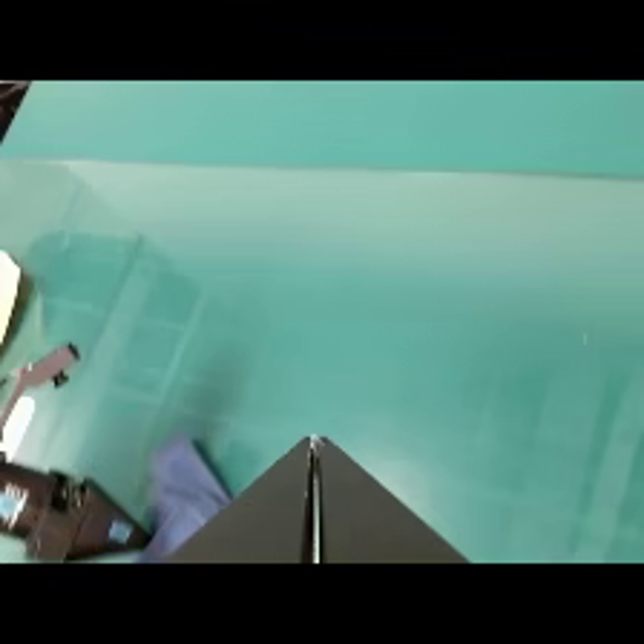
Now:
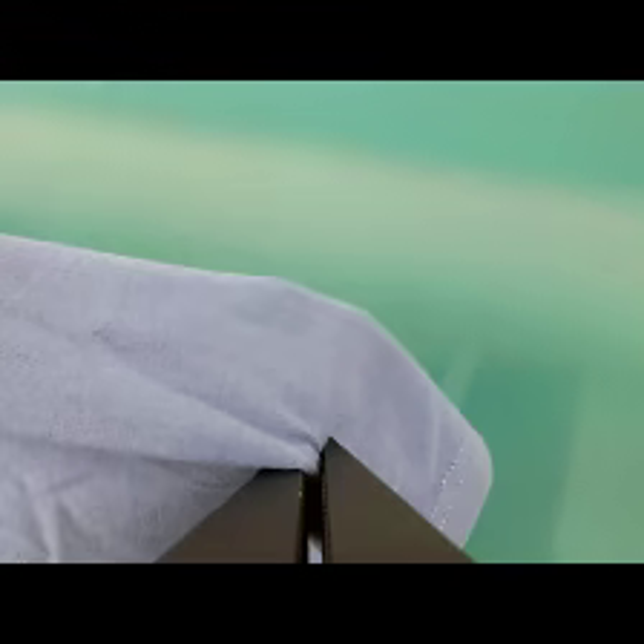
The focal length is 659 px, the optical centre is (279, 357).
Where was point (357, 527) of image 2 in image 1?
on the gripper
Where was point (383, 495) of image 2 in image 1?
on the gripper
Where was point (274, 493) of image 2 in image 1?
on the gripper
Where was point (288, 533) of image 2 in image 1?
on the gripper
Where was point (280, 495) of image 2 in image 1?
on the gripper
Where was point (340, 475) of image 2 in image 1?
on the gripper
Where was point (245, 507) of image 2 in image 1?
on the gripper
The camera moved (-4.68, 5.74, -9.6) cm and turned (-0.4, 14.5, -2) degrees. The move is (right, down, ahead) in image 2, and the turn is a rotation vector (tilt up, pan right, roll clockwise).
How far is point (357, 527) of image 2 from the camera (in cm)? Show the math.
Same point in image 1: it moves with the camera, so can't triangulate
Depth ≈ 12.0 cm
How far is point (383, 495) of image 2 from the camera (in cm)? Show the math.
Same point in image 1: it moves with the camera, so can't triangulate
Depth ≈ 13.1 cm
